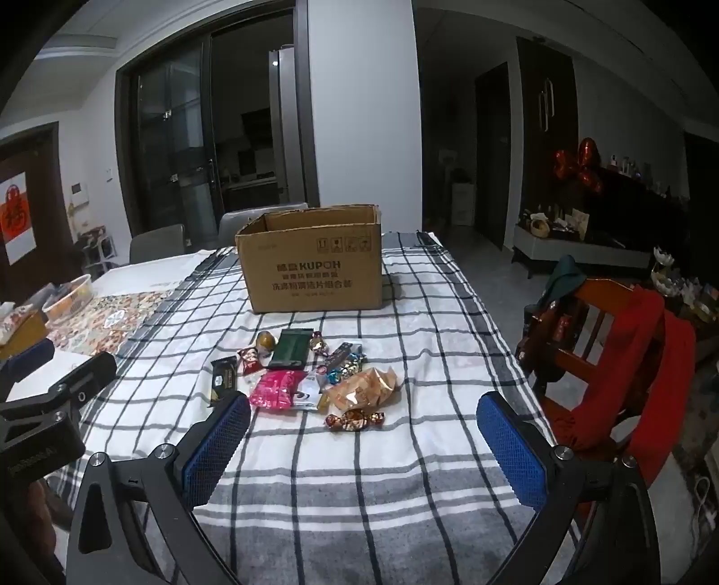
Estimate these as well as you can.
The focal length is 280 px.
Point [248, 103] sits 269 centimetres from the camera.
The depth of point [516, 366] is 32 centimetres.
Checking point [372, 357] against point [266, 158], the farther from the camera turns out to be point [266, 158].
